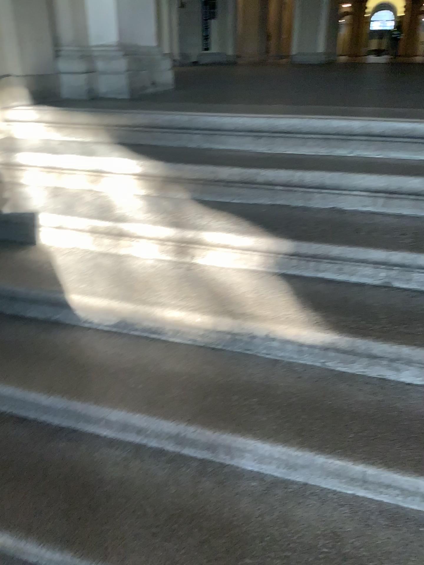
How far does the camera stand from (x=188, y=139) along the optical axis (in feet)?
7.04

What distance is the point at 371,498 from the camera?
1132 mm

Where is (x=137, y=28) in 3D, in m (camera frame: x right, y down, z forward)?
(-0.45, -1.51, 2.88)

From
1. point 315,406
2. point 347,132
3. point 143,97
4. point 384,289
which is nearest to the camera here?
point 315,406

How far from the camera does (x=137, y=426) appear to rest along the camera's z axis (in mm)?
1256

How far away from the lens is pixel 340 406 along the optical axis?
1.21 meters

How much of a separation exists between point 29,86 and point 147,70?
2.40 ft

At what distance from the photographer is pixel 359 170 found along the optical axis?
179cm

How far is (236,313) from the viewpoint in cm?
138

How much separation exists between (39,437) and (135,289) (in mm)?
512

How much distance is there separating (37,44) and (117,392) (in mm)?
2001

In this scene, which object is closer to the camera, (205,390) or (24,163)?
(205,390)

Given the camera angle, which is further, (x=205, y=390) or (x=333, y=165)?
(x=333, y=165)

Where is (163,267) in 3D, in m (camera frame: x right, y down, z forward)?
(-0.17, -0.03, 1.63)

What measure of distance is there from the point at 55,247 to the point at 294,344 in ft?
3.22

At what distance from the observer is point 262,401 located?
4.04ft

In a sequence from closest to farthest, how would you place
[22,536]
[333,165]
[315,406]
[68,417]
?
1. [22,536]
2. [315,406]
3. [68,417]
4. [333,165]

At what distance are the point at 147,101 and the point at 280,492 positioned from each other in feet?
6.79

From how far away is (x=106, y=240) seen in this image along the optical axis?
5.86 ft

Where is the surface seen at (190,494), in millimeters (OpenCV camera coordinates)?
(-51, 528, 1140)

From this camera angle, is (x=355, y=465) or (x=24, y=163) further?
(x=24, y=163)

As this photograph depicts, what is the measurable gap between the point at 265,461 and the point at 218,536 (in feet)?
0.68

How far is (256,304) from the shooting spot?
1.42 m
